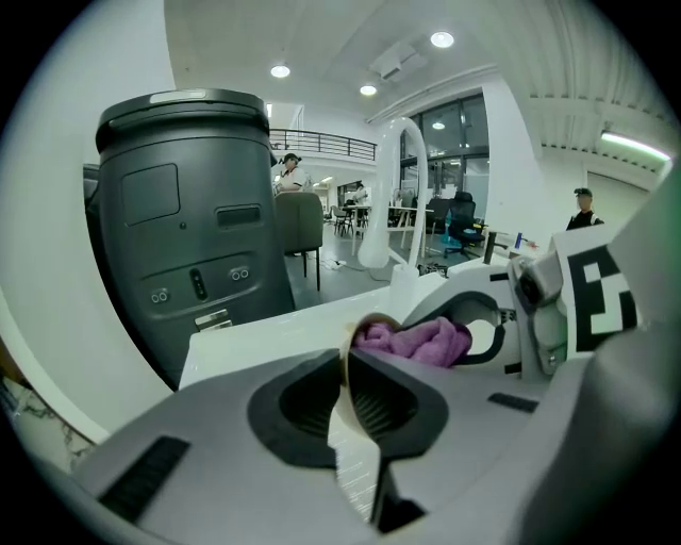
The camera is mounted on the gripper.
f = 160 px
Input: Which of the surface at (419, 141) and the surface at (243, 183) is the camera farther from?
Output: surface at (243, 183)
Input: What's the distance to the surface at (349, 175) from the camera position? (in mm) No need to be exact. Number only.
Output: 5132
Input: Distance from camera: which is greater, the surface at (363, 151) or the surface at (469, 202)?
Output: surface at (363, 151)
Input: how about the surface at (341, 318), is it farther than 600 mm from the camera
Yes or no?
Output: No
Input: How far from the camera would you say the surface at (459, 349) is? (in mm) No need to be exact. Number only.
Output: 97
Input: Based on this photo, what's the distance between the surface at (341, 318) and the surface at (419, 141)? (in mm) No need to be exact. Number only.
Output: 342
